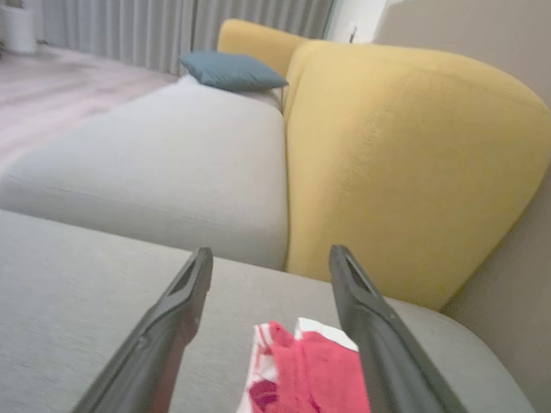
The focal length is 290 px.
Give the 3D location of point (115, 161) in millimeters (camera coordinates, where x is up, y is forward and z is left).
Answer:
(88, 570, 314)

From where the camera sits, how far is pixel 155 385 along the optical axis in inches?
2.31

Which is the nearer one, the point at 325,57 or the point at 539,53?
the point at 539,53

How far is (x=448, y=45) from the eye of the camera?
832 millimetres

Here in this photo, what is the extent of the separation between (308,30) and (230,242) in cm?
331.6

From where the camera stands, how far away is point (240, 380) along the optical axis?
0.778ft

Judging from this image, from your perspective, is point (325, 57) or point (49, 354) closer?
point (49, 354)

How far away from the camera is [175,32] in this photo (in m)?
3.196

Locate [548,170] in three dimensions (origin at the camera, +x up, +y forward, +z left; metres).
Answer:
(0.055, 0.447, -0.418)

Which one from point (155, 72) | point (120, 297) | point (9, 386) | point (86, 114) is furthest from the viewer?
point (155, 72)

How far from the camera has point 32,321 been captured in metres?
0.235

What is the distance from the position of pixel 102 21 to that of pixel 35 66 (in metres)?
1.177

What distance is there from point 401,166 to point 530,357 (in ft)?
1.081

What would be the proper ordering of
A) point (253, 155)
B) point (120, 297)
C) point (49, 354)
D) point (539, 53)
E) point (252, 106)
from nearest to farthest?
point (49, 354) → point (120, 297) → point (539, 53) → point (253, 155) → point (252, 106)

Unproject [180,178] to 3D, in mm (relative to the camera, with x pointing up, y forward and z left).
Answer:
(55, 578, 189)

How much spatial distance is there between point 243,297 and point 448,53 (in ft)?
1.443

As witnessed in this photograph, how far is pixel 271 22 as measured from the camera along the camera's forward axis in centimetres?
317.2

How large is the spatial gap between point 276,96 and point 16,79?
1.816 metres

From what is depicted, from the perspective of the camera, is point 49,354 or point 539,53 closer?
point 49,354

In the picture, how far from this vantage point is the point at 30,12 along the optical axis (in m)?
2.492

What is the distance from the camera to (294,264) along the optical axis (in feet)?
1.811

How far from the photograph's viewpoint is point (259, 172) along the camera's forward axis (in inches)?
28.12

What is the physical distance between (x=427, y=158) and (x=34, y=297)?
47.8 centimetres
